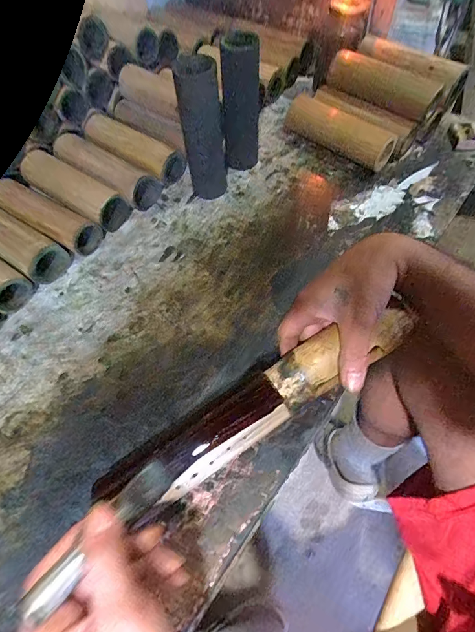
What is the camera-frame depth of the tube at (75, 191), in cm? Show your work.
Opposite edges: (23, 158), (127, 220)
Physical span across the line of sight ≈ 18.1 cm
Span in the image = sqrt((127 - 23)^2 + (220 - 158)^2) = 121 px
Focal length ≈ 360 px
Depth = focal length * physical span / span in the image = 360 * 18.1 / 121 = 53.9 cm
